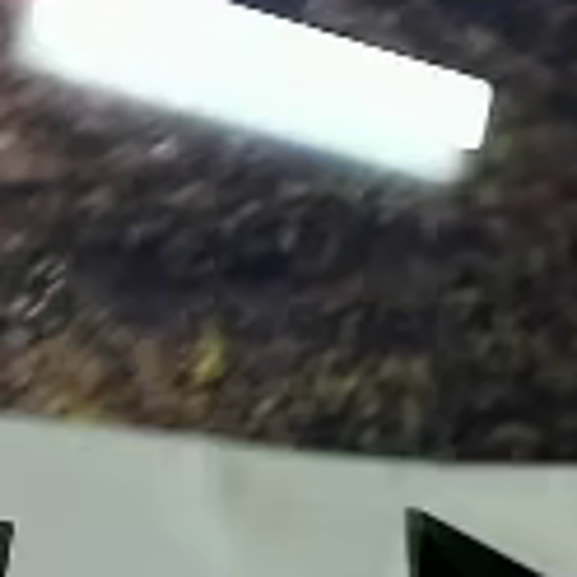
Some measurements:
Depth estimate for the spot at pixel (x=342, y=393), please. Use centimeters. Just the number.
36.7

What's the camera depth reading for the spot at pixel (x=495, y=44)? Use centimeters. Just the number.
40.4

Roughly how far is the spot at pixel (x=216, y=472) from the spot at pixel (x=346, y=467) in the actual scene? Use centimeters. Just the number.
4.5

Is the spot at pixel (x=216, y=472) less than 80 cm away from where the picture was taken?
yep

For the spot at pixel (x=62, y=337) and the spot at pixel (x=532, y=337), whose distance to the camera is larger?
spot at pixel (x=532, y=337)

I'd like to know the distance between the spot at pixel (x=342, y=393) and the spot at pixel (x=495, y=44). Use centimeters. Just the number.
13.5

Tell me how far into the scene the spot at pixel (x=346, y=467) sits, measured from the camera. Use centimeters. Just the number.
36.5

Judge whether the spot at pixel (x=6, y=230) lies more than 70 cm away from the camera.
nope

